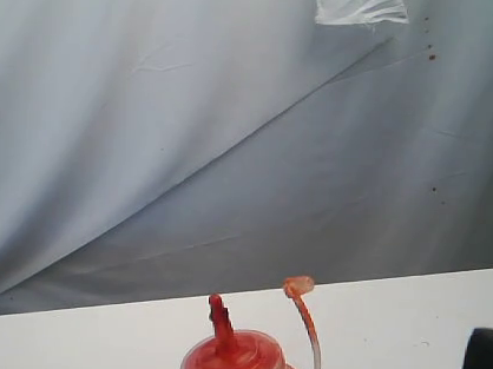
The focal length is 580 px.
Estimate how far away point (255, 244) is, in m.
1.229
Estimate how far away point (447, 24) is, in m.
1.008
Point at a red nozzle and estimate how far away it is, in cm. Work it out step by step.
Position in the image: (218, 314)
Endpoints: (215, 293), (228, 352)
Apparent size = sqrt((228 - 215)^2 + (352 - 293)^2) = 60 px
True size: about 3.2 cm
Distance from the camera = focal length * true size / apparent size = 580 * 3.2 / 60 = 30.9 cm
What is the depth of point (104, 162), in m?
1.188
